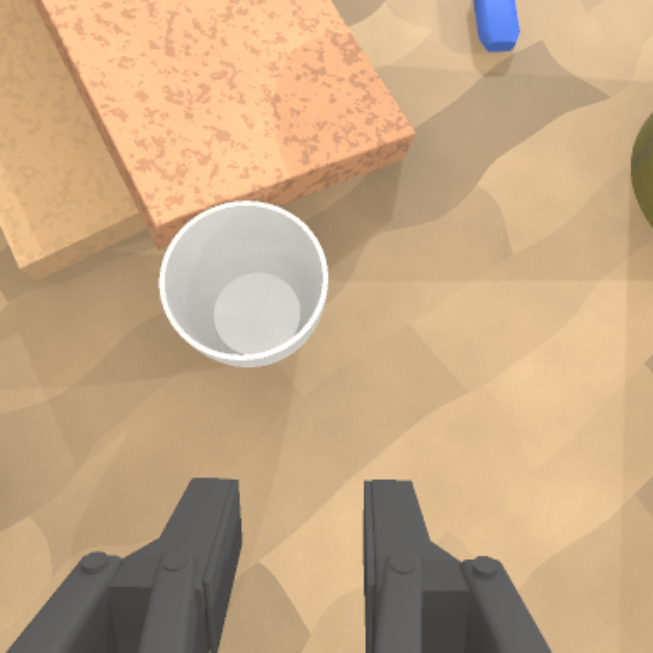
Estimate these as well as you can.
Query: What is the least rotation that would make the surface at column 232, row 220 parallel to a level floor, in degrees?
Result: 85 degrees
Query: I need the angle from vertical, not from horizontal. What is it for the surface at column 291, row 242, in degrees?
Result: 9 degrees
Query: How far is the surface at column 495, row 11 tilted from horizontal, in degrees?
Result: 1 degree
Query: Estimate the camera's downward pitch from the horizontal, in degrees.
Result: 75 degrees
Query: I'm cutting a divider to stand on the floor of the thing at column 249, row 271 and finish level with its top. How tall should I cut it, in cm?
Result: 4 cm
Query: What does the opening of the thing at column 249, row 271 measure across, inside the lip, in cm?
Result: 5 cm
